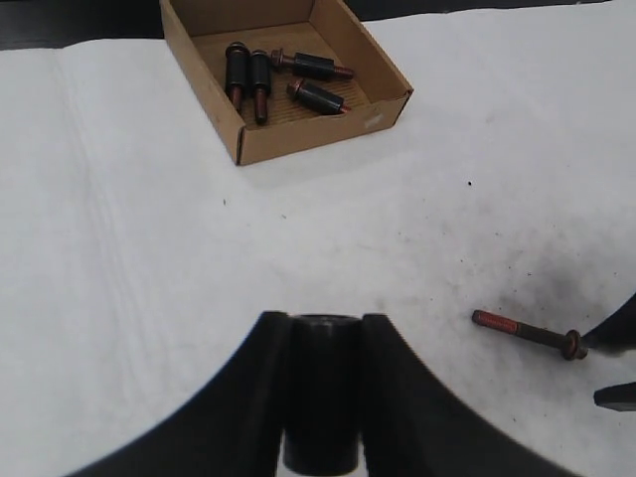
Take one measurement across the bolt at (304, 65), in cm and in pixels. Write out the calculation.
Actual size ≈ 7.4 cm
Opposite edges: (271, 58), (353, 75)
Apparent size = √((353 − 271)² + (75 − 58)²) = 84 px
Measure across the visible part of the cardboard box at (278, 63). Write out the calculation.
Actual size ≈ 15.9 cm
Opposite edges: (192, 85), (373, 39)
Apparent size = √((373 − 192)² + (85 − 39)²) = 187 px
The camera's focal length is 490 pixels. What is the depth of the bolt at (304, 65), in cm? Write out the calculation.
Distance = focal length × actual size ÷ apparent size = 490 × 7.4 ÷ 84 = 43.2 cm
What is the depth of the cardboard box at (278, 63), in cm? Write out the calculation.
Distance = focal length × actual size ÷ apparent size = 490 × 15.9 ÷ 187 = 41.7 cm
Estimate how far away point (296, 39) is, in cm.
46.5
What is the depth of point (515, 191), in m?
0.414
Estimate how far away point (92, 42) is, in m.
0.401
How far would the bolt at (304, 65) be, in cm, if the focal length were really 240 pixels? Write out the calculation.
Distance = focal length × actual size ÷ apparent size = 240 × 7.4 ÷ 84 = 21.1 cm
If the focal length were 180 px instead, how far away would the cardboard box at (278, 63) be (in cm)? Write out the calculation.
Distance = focal length × actual size ÷ apparent size = 180 × 15.9 ÷ 187 = 15.3 cm
